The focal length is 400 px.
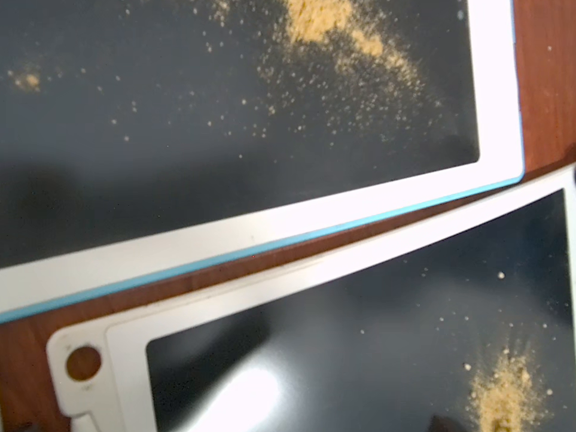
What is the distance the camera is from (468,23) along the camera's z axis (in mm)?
168

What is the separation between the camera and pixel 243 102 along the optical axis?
0.381 feet

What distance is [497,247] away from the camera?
184 mm

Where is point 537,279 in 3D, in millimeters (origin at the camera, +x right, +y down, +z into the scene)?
(113, 27, 202)

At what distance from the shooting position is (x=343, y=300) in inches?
5.50

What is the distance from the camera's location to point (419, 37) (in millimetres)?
154

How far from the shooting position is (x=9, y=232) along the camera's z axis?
8.5cm

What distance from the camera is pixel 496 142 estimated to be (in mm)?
182

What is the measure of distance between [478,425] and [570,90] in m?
0.154

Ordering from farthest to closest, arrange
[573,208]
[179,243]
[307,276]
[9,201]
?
[573,208] > [307,276] > [179,243] > [9,201]

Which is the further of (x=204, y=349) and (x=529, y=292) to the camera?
(x=529, y=292)

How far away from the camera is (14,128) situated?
8.5 cm

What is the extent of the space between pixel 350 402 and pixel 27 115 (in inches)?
5.06

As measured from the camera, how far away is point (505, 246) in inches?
7.39

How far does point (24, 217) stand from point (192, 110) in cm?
4.9

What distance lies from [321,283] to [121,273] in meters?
0.064

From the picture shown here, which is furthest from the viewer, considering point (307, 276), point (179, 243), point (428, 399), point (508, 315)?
point (508, 315)

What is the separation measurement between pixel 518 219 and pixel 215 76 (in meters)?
0.150

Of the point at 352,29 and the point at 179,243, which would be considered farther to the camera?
the point at 352,29

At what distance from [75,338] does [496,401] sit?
177 millimetres

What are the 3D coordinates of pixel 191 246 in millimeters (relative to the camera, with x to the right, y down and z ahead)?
(-27, 8, 109)

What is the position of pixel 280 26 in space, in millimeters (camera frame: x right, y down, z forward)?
(-3, -54, 122)

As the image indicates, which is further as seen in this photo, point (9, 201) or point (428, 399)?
point (428, 399)
